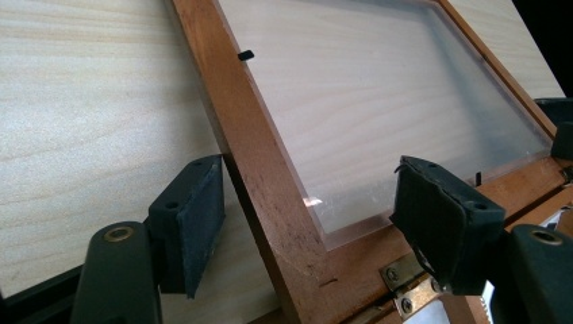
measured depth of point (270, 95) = 16 centimetres
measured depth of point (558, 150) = 19 centimetres
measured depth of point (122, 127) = 11 centimetres
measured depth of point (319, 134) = 16 centimetres
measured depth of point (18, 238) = 9 centimetres
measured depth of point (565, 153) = 18 centimetres
